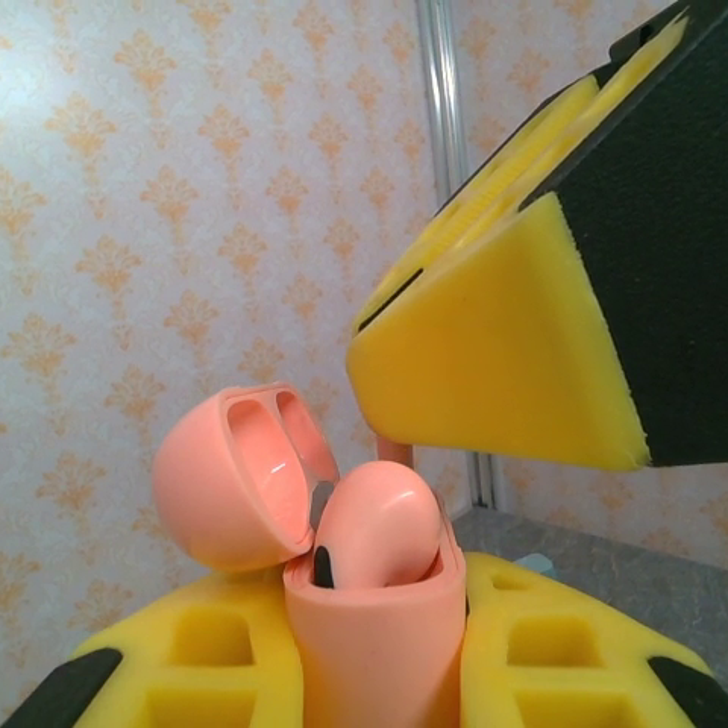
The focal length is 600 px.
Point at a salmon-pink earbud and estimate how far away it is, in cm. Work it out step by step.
Pixel: (376, 539)
Edge pixels: (319, 525), (440, 525)
Span in pixels = 440 - 319 = 121 px
Actual span ≈ 1.6 cm
Depth = focal length * actual span / span in pixels = 600 * 1.6 / 121 = 7.9 cm
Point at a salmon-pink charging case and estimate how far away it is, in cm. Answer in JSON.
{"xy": [238, 469], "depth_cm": 7.2}
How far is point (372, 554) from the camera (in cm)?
7.3
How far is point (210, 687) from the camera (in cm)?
6.3
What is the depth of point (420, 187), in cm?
82.7
